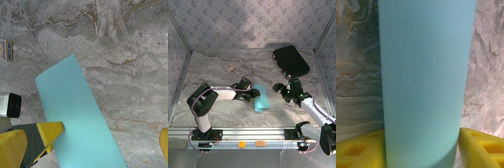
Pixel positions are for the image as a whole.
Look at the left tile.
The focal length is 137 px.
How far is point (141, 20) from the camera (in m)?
0.15
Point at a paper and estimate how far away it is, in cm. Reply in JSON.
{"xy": [77, 119], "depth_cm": 23.2}
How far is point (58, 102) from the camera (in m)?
0.26
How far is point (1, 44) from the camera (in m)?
0.40
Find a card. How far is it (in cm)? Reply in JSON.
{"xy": [6, 49], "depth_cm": 38.5}
